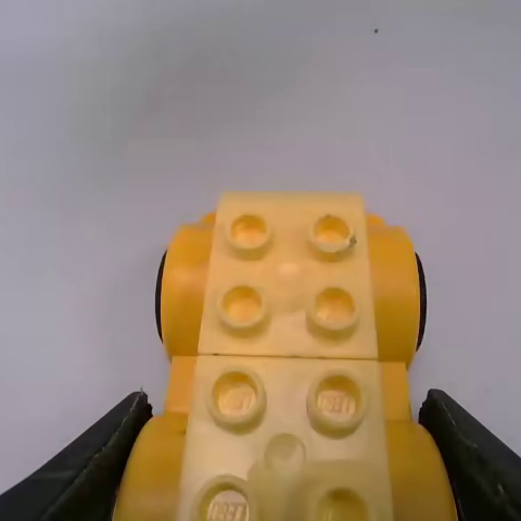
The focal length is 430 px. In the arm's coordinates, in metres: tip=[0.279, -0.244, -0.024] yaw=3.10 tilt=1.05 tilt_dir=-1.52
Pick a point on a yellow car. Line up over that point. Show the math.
Yellow car: pixel (289, 278)
Spot straight below the gripper: (277, 418)
Error right in the image ≈ 0.007 m
Error up in the image ≈ 0.018 m
Image right, in the arm's axes = (cos(yaw), sin(yaw)) = (cos(3.10), sin(3.10)) = (-0.999, 0.042)
Image up, in the arm's axes = (-sin(yaw), cos(yaw)) = (-0.042, -0.999)
Move = error right × image right + error up × image up = 0.007 × (-0.999, 0.042) + 0.018 × (-0.042, -0.999) = (-0.008, -0.018) m
New position = tip + move = (0.279, -0.244) + (-0.008, -0.018) = (0.271, -0.262) m
Distance to move = √((-0.008)² + (-0.018)²) = 0.01970 m
Lined up already (within 0.02 m)? 0.01970 < 0.02, so yes
